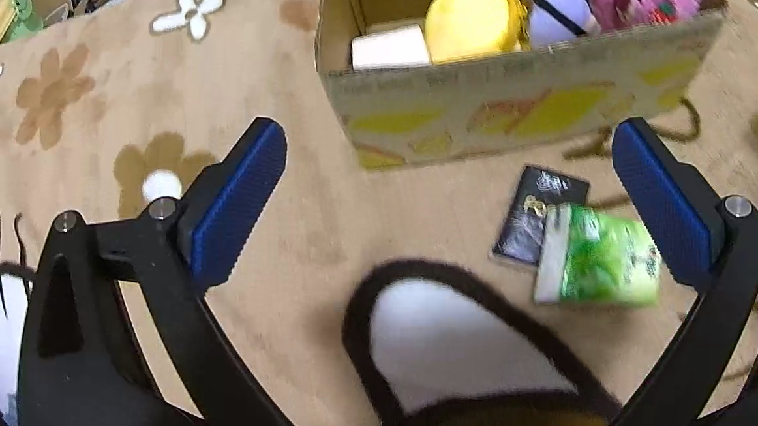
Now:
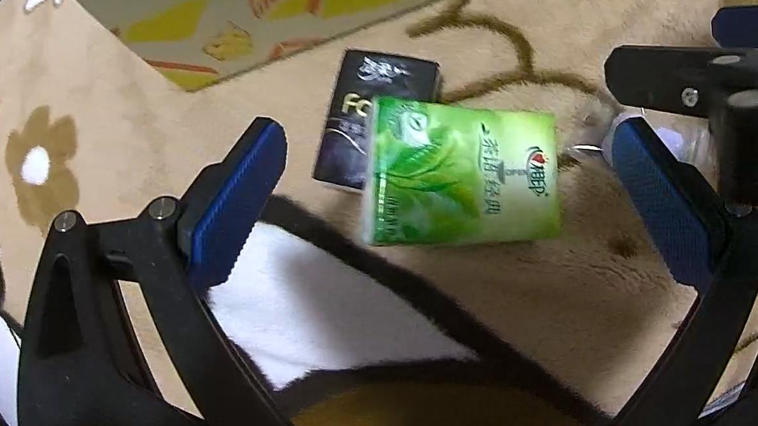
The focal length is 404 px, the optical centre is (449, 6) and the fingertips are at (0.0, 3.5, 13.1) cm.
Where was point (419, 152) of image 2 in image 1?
[592, 243]
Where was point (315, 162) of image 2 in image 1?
[496, 242]
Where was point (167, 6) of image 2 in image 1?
[408, 112]
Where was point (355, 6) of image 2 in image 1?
[535, 132]
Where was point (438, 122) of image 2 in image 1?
[604, 225]
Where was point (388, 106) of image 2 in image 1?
[577, 211]
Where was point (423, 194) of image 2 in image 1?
[592, 269]
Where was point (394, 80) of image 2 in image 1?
[562, 192]
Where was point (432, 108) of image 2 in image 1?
[600, 215]
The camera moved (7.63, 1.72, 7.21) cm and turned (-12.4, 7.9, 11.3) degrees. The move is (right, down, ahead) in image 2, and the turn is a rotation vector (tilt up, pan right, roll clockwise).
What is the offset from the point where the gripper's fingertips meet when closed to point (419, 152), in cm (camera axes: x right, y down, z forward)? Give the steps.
Same point in image 1: (592, 243)
Lens distortion: too large to triangulate
Depth ≈ 12.9 cm
Right of the camera ≈ -1.0 cm
Down from the camera ≈ 4.9 cm
Offset = (right, down, depth) - fingertips = (-1.0, 4.9, 12.9) - (0.0, 3.5, 13.1) = (-1.0, 1.4, -0.2) cm
Between the fingers? maybe
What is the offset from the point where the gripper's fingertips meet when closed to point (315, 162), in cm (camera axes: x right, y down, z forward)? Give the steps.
Same point in image 1: (496, 242)
Lens distortion: too large to triangulate
Depth ≈ 15.7 cm
Right of the camera ≈ -5.8 cm
Down from the camera ≈ 6.7 cm
Offset = (right, down, depth) - fingertips = (-5.8, 6.7, 15.7) - (0.0, 3.5, 13.1) = (-5.8, 3.2, 2.6) cm
Between the fingers? no
